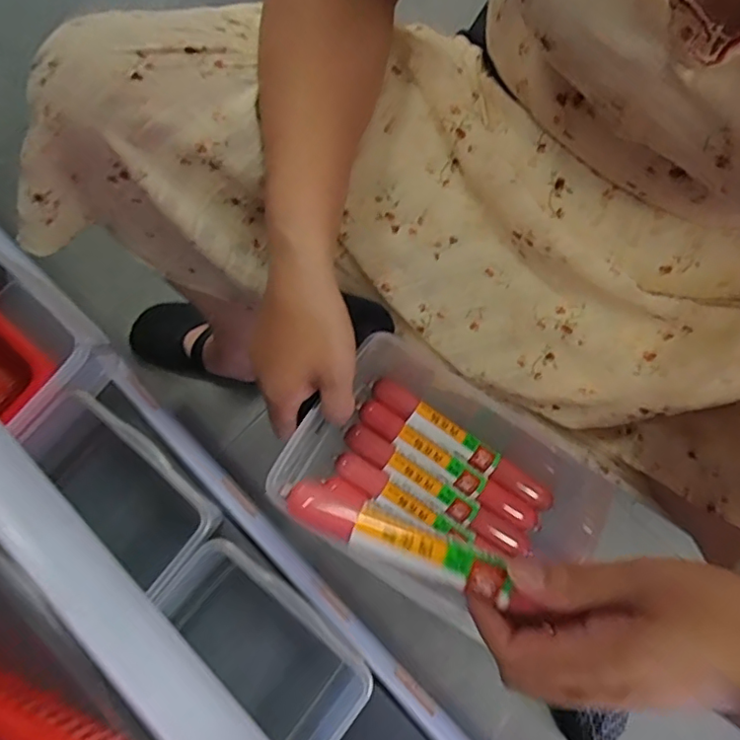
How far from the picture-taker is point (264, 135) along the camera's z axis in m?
0.383

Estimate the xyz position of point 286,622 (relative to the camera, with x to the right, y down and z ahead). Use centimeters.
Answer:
(-8.7, 26.2, 59.0)

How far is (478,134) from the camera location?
408 mm

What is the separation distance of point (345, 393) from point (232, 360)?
365mm

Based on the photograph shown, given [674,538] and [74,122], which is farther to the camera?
[674,538]

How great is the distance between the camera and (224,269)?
0.440 metres

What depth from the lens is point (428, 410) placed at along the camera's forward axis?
1.536ft

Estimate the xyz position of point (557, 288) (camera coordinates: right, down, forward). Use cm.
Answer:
(14.2, -6.2, 43.0)

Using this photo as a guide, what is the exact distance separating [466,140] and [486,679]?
0.671 meters

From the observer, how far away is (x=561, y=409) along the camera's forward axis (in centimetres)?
47.0

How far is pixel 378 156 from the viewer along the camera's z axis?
1.418 feet

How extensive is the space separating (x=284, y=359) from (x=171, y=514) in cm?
33.9

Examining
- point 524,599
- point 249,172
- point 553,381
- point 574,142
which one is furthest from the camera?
point 553,381

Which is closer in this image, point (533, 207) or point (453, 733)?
point (533, 207)

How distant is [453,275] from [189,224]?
0.682 ft

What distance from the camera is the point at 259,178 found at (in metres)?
0.404

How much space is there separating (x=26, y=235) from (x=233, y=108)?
20.8 centimetres

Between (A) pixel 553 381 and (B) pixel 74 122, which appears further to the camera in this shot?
(A) pixel 553 381

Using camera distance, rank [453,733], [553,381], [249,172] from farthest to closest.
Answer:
[453,733] > [553,381] > [249,172]

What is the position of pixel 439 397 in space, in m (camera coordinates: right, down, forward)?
(0.060, 0.023, 0.487)

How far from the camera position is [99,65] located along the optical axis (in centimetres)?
36.6

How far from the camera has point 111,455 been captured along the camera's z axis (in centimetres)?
63.3

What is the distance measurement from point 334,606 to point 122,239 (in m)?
0.426
